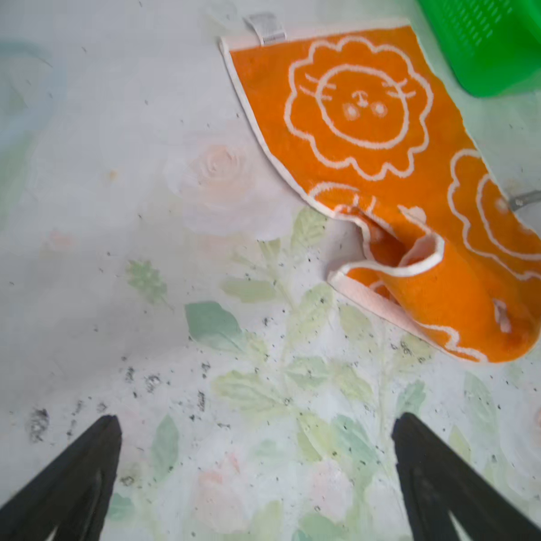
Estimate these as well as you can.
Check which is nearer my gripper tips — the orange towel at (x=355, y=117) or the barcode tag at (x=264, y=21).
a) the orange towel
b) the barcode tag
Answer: a
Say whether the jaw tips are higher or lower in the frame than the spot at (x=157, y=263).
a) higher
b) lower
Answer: b
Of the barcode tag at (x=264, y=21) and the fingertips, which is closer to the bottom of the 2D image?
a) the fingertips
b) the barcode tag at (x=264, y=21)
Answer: a
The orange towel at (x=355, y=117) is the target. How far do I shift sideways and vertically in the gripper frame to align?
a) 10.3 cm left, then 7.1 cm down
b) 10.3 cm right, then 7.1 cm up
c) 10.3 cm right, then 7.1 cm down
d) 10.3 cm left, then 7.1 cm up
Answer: b
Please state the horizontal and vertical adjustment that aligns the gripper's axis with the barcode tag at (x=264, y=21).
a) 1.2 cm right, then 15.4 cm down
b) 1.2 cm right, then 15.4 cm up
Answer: b
